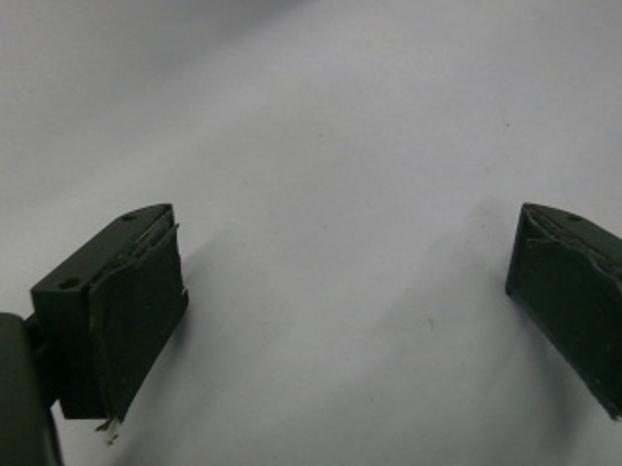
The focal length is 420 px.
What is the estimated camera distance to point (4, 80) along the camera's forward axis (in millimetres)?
136

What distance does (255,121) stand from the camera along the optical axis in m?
0.127

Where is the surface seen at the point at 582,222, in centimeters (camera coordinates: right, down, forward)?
(5.2, -0.2, 8.0)

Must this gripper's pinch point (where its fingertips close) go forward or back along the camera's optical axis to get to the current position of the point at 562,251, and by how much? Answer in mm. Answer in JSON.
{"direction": "back", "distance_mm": 36}

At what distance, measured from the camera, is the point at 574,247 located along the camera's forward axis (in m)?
0.073

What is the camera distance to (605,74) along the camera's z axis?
0.133m

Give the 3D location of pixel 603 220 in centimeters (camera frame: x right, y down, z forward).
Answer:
(7.8, -0.3, 11.1)

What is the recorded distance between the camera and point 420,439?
0.089 m

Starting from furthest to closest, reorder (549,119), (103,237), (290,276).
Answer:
(549,119) > (290,276) > (103,237)

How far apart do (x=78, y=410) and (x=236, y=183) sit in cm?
6.8

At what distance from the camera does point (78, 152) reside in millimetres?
123

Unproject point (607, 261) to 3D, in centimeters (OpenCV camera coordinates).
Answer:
(4.8, 0.5, 6.7)

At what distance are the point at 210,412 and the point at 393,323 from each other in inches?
1.80

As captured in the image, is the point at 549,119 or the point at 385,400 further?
the point at 549,119

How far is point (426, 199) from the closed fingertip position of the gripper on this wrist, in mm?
23

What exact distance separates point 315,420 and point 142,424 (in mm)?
37

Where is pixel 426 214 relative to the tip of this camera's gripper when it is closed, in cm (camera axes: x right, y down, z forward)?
(1.9, -0.7, 0.1)

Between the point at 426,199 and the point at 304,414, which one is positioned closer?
the point at 304,414

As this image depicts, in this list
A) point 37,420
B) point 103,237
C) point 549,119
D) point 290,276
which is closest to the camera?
point 37,420

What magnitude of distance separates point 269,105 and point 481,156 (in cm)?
6.5

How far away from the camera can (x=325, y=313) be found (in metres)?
0.101

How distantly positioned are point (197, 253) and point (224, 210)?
0.014 m

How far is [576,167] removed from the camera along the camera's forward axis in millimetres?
118

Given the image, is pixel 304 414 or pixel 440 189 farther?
pixel 440 189

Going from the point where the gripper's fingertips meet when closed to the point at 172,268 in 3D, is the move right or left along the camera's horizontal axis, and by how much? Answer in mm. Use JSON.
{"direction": "left", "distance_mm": 41}

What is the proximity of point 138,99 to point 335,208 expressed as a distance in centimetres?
7.2

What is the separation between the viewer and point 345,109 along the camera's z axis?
128 mm
